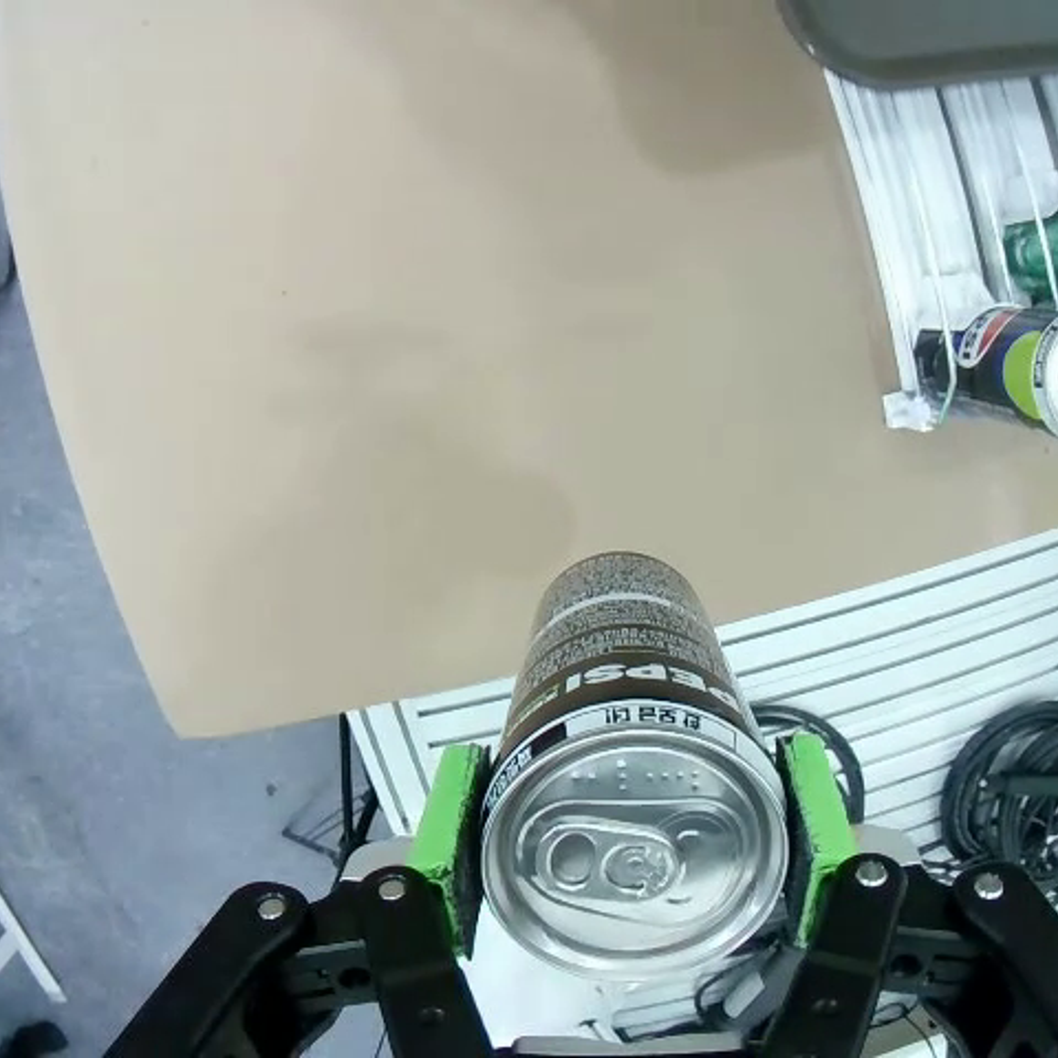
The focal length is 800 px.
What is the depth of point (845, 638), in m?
0.610
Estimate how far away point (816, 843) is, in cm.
10.4
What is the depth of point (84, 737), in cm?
154.3
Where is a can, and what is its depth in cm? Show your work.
Position in the image: (627, 796)
Edge pixels: (494, 767), (776, 767)
Apparent span = 776 − 494 = 282 px
Real span ≈ 4.4 cm
Depth = focal length × real span ÷ apparent span = 800 × 4.4 ÷ 282 = 12.5 cm
